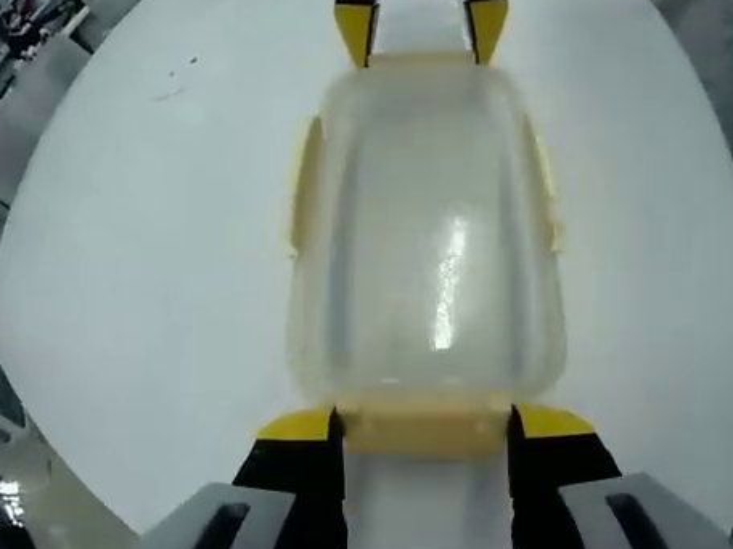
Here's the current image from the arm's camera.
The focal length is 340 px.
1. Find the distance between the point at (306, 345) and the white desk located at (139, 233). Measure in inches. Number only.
8.0
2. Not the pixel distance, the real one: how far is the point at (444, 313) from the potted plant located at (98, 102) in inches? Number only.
can't see any potted plant
